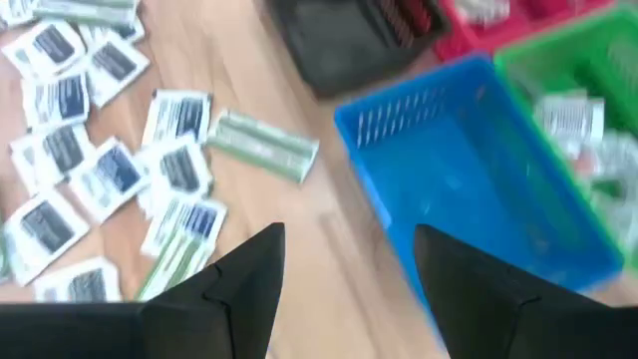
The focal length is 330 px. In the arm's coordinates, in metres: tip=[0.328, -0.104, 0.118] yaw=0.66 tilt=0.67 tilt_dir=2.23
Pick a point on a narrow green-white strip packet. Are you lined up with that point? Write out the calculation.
Narrow green-white strip packet: pixel (269, 148)
Going straight down, the gripper lands at: (334, 260)
Gap right in the picture: about -0.050 m
Gap up in the picture: about 0.086 m
Picture right, in the arm's axes = (cos(yaw), sin(yaw)) = (cos(0.66), sin(0.66)) = (0.790, 0.613)
Picture up, in the arm's axes = (-sin(yaw), cos(yaw)) = (-0.613, 0.790)
Move = gap right * picture right + gap up * picture up = -0.050 * (0.790, 0.613) + 0.086 * (-0.613, 0.790) = (-0.092, 0.037) m
New position = tip + move = (0.328, -0.104) + (-0.092, 0.037) = (0.236, -0.067) m
Distance to move = sqrt((-0.092)^2 + 0.037^2) = 0.099 m
Lined up (within 0.02 m)? 0.099 >= 0.02, so no
